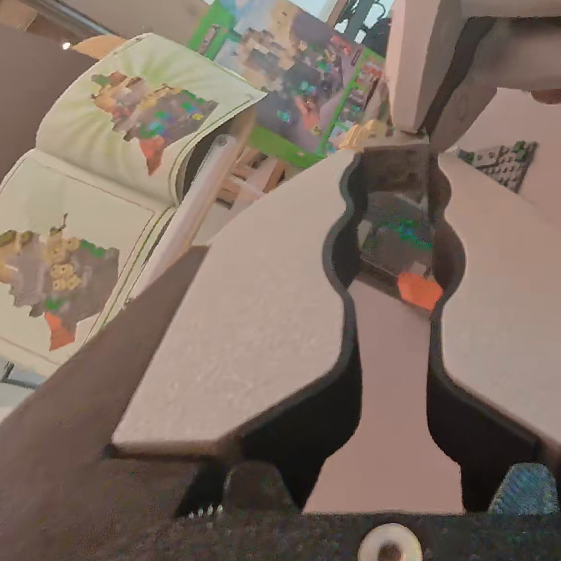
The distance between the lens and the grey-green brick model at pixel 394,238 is 11.7 inches.
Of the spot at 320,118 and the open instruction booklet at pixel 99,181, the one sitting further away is the spot at 320,118.
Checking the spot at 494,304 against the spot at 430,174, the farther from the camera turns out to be the spot at 430,174.
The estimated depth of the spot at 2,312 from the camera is 23.8 inches.
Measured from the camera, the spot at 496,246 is 3.5 inches away.
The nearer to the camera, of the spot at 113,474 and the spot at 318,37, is the spot at 113,474.
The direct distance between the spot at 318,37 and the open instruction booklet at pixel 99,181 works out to 13.9 inches.
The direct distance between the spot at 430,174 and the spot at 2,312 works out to 22.6 inches.
